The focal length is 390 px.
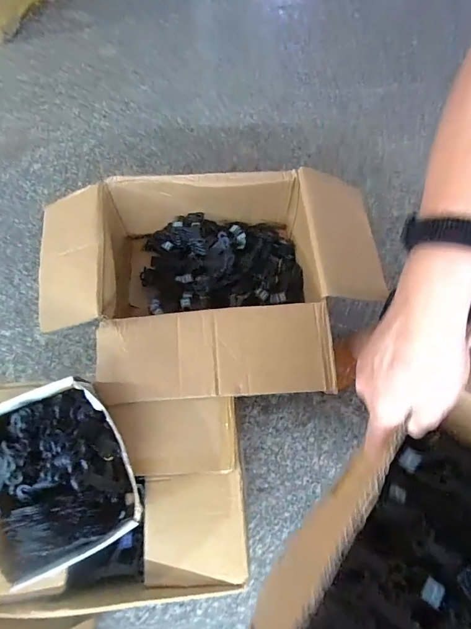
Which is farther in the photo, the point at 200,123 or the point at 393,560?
the point at 200,123

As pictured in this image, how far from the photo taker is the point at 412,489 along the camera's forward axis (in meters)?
0.447

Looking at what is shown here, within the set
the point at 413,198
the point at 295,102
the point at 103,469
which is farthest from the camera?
the point at 295,102

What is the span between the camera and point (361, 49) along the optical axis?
1249 millimetres

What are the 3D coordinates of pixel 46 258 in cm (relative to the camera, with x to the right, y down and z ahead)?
(-37.4, -11.1, 76.7)

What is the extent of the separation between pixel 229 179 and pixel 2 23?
46.78 inches

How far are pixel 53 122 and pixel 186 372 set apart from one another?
997mm

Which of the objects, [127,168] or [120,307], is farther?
[127,168]

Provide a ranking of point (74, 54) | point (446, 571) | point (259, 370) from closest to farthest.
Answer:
point (446, 571), point (259, 370), point (74, 54)

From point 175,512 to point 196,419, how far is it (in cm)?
14.3

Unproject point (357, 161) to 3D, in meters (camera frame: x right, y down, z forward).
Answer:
(0.350, -0.437, 1.111)

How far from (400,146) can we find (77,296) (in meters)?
0.962

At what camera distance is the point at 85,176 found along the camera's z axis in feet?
3.711

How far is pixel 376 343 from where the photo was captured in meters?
0.284

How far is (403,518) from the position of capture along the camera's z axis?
0.435 m

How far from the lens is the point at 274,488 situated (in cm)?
79.6

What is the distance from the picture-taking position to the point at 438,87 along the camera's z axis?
45.30 inches

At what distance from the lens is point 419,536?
427mm

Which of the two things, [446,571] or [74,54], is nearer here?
[446,571]

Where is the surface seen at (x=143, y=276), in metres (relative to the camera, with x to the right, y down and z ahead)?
(-0.217, -0.090, 0.915)

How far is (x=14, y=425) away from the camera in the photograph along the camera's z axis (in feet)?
1.775

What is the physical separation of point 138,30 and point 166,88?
392mm

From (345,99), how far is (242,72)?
34.3 cm
